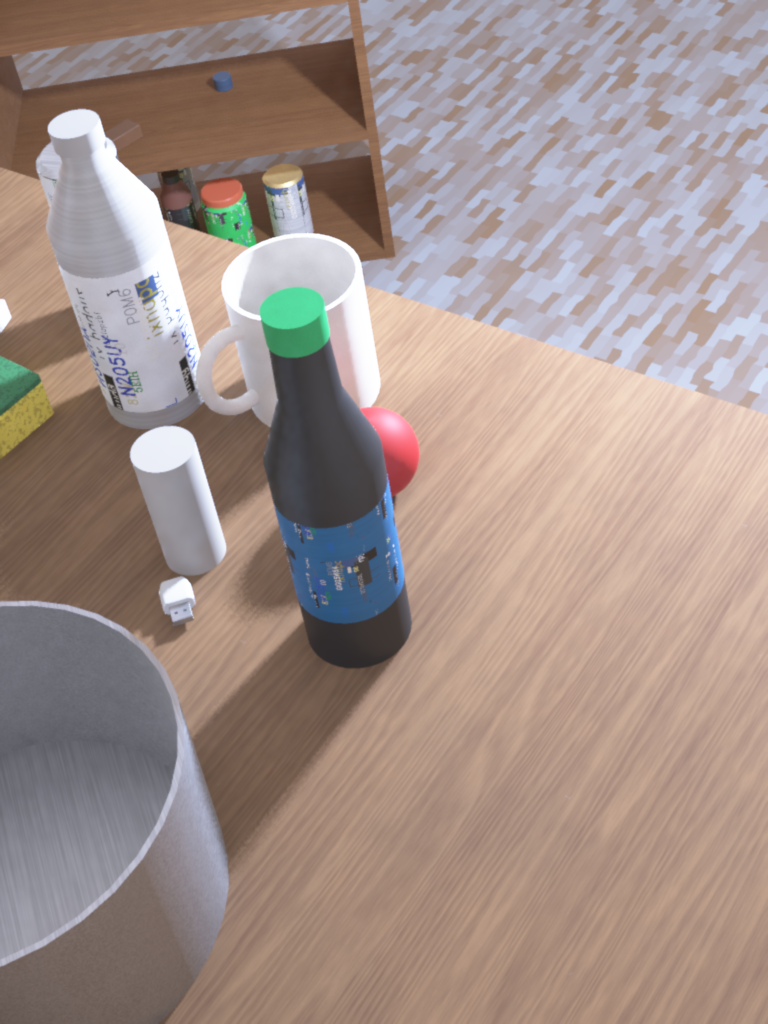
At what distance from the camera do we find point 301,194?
2.417m

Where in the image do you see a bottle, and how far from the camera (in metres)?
(331,493), 0.720 metres

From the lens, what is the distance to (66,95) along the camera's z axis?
245.9 cm

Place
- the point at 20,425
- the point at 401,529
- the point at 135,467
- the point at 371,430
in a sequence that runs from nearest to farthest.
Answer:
the point at 371,430 → the point at 135,467 → the point at 401,529 → the point at 20,425

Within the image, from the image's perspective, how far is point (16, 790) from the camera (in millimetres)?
787

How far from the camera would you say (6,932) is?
0.729m

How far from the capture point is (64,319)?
107.1 cm

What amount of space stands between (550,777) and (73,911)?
0.248m

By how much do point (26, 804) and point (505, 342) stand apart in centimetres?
43.6

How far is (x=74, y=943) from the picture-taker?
60.9 centimetres

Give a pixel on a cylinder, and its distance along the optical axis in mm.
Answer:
(178, 499), 837 mm

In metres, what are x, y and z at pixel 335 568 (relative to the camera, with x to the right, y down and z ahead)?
(-0.025, 0.029, 0.759)

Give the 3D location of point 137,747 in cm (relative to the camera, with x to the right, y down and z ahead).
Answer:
(-13.2, 12.6, 79.2)

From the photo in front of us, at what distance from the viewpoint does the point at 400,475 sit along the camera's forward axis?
876 millimetres

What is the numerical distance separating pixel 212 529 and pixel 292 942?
0.847ft

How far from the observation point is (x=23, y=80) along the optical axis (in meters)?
3.005

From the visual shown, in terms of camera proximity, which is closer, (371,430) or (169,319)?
(371,430)

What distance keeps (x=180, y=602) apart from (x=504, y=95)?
82.20 inches

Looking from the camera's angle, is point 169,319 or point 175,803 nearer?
point 175,803
